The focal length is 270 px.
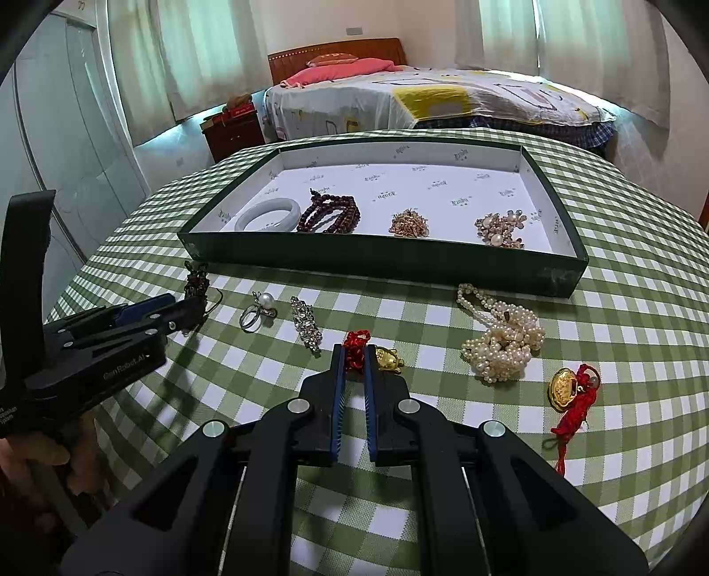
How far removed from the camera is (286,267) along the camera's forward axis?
0.21 m

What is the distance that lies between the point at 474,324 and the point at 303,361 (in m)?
0.10

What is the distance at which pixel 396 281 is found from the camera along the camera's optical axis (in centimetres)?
18.1

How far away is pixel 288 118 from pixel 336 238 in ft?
5.21

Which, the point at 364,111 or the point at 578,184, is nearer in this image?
the point at 578,184

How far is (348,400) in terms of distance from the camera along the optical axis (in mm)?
130

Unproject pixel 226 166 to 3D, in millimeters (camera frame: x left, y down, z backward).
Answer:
(264, -246, -480)

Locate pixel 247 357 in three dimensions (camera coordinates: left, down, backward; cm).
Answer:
(6.6, 4.4, -15.7)

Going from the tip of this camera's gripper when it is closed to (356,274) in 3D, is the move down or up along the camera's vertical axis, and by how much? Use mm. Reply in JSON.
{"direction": "up", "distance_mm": 44}

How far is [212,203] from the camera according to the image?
0.26 m

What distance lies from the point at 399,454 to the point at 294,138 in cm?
167.5

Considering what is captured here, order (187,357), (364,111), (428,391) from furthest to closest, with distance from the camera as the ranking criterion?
(364,111) > (187,357) > (428,391)

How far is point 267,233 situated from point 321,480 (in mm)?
156

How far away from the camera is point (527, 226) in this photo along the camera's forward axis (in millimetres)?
199

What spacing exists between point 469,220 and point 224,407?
9.02 inches

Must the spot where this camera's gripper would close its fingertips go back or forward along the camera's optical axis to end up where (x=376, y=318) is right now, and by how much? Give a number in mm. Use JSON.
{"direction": "forward", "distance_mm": 34}

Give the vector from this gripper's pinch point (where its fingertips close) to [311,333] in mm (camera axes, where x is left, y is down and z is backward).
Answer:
(26, -9, -25)

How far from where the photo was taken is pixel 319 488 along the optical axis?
3.89 inches

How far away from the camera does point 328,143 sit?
32.9 cm

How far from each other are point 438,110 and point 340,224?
0.53 m

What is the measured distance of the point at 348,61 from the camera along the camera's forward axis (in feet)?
5.50

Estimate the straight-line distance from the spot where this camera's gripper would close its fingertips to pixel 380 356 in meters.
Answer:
0.01

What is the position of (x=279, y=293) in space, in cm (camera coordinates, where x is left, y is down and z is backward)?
(5.4, 0.5, -19.2)

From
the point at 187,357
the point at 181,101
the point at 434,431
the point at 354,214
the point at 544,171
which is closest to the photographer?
the point at 434,431

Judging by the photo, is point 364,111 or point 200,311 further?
point 364,111

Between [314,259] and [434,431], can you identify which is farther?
[314,259]

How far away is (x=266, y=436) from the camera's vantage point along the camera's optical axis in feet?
0.20
